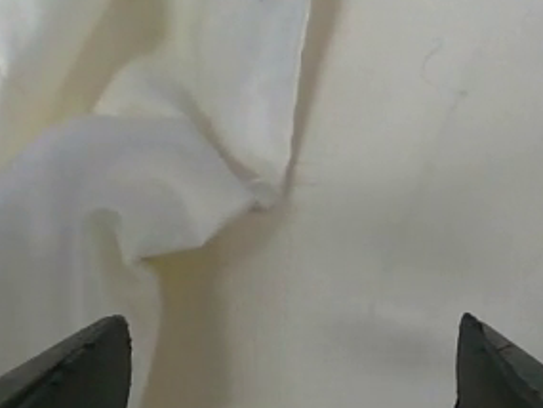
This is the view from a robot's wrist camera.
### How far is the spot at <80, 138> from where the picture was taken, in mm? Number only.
214

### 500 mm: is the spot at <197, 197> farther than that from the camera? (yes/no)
no

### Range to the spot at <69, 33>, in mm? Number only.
251

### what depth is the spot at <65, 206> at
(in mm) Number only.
210

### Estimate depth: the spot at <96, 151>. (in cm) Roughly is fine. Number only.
21

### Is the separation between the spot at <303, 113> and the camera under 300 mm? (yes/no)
yes

